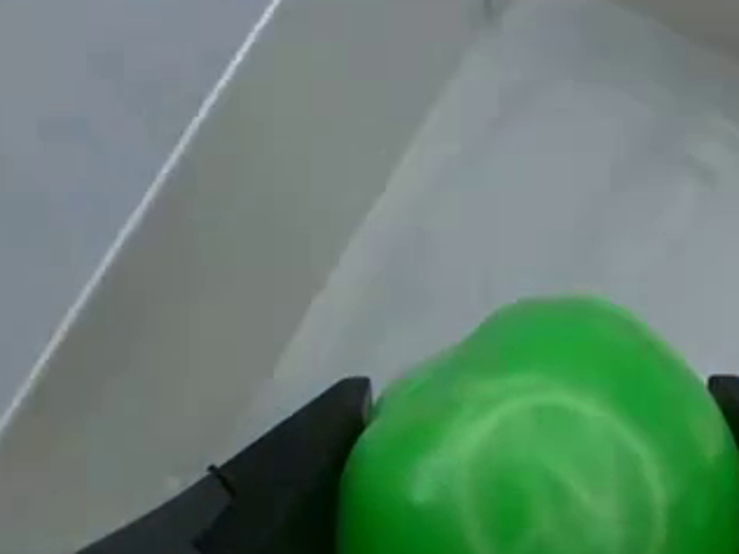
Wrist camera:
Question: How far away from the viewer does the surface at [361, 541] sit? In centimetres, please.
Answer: 7.8 cm or so.

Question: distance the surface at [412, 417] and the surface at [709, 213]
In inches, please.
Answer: Roughly 5.3 in.

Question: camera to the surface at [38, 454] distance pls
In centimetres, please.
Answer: Approximately 13.3 cm.

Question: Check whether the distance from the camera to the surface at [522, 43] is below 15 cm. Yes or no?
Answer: no

